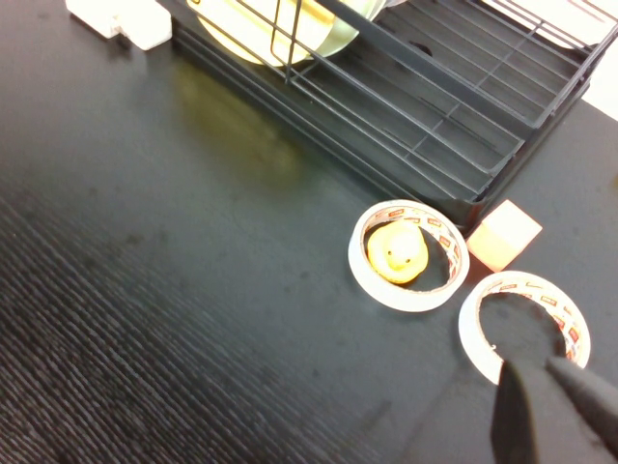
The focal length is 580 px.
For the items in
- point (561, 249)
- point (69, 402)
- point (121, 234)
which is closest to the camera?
point (69, 402)

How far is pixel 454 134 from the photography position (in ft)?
1.76

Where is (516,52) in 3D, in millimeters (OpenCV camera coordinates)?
(221, -203, 625)

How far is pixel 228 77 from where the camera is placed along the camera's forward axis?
53.9 centimetres

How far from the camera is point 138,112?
49.6 cm

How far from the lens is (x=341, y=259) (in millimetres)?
458

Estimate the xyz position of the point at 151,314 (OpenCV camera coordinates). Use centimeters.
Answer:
(-10.7, 4.8, 40.4)

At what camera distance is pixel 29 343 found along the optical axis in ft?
1.24

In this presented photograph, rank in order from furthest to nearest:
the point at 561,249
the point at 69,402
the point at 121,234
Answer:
the point at 561,249 → the point at 121,234 → the point at 69,402

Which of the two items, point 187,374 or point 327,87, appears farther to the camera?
point 327,87

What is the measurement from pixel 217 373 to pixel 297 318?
0.07m

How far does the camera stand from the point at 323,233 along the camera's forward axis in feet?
1.53

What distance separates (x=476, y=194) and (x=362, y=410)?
20.0cm

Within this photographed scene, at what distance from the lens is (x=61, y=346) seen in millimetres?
381

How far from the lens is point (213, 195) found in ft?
1.53

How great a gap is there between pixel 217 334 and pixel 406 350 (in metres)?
0.14

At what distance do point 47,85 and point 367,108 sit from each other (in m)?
0.27

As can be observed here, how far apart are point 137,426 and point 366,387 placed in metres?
0.15

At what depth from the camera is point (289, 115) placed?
0.52m

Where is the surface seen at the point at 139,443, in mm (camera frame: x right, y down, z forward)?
(-102, 121, 359)

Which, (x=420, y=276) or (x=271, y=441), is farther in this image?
(x=420, y=276)

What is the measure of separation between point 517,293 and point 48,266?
354 millimetres

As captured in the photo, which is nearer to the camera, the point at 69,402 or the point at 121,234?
the point at 69,402
